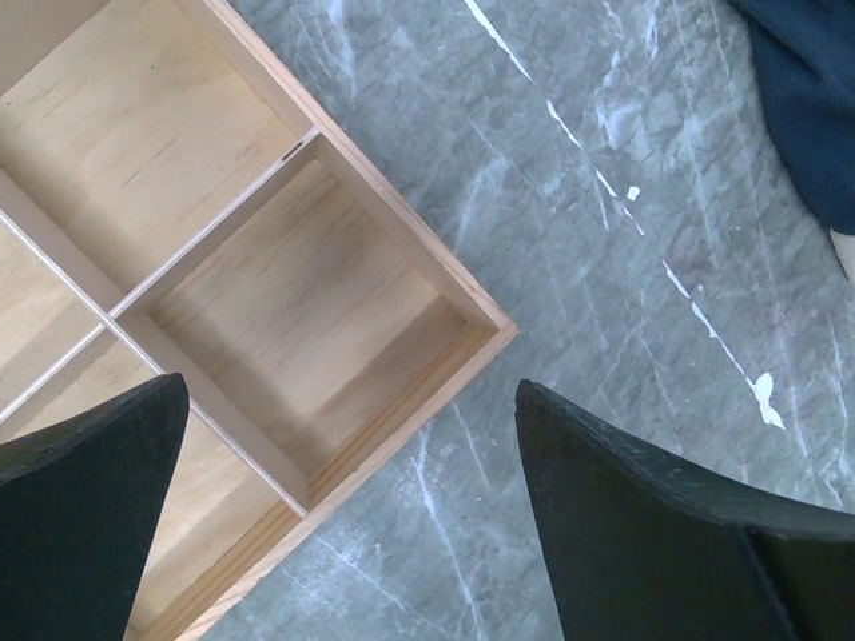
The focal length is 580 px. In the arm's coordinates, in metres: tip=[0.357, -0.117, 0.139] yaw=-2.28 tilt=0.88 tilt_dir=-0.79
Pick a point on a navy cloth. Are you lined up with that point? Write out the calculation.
Navy cloth: pixel (843, 52)
Spot straight below the gripper: (331, 358)
Gap right in the picture ≈ 0.236 m
Gap up in the picture ≈ 0.147 m
Picture right, in the arm's axes = (cos(yaw), sin(yaw)) = (cos(-2.28), sin(-2.28)) = (-0.651, -0.759)
Picture up, in the arm's axes = (-sin(yaw), cos(yaw)) = (0.759, -0.651)
Move = gap right * picture right + gap up * picture up = 0.236 * (-0.651, -0.759) + 0.147 * (0.759, -0.651) = (-0.042, -0.275) m
New position = tip + move = (0.357, -0.117) + (-0.042, -0.275) = (0.315, -0.392) m
Length of the move = sqrt((-0.042)^2 + (-0.275)^2) = 0.278 m
Lined up (within 0.02 m)? 0.278 >= 0.02, so no
